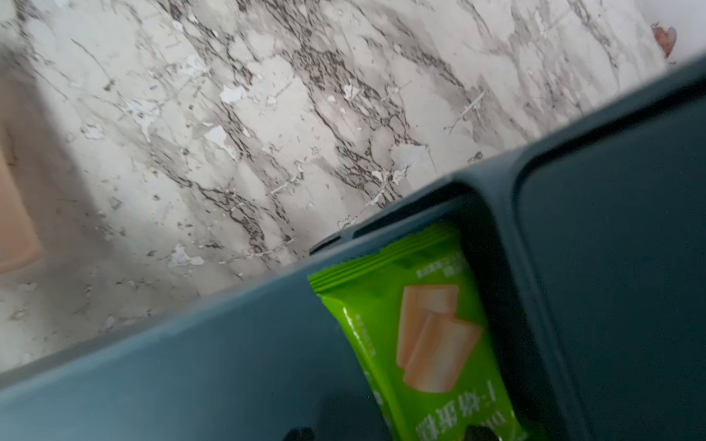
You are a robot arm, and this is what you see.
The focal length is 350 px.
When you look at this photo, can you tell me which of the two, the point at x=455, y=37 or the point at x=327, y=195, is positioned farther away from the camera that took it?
point at x=455, y=37
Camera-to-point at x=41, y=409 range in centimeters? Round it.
8
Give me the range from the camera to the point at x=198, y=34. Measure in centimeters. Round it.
19
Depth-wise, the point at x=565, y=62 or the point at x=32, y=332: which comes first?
point at x=32, y=332
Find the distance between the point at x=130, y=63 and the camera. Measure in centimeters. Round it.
18
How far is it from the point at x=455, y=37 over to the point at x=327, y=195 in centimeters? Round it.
14
